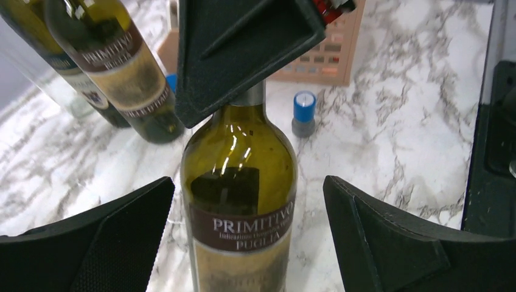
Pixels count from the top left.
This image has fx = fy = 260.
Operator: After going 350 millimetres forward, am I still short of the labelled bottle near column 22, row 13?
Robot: No
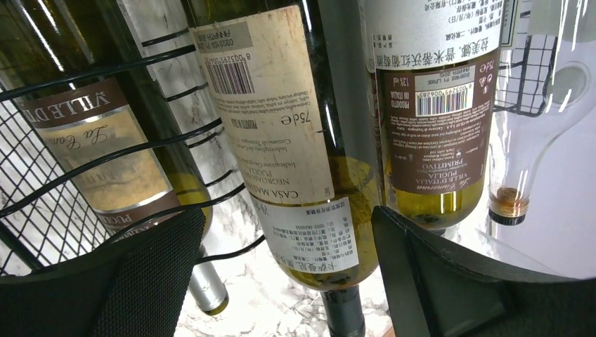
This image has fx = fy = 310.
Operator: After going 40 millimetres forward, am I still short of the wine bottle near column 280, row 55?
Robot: No
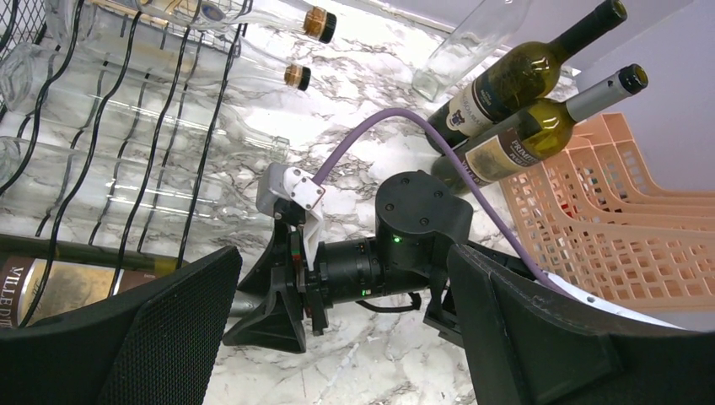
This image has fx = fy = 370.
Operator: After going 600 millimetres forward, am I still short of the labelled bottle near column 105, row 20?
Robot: No
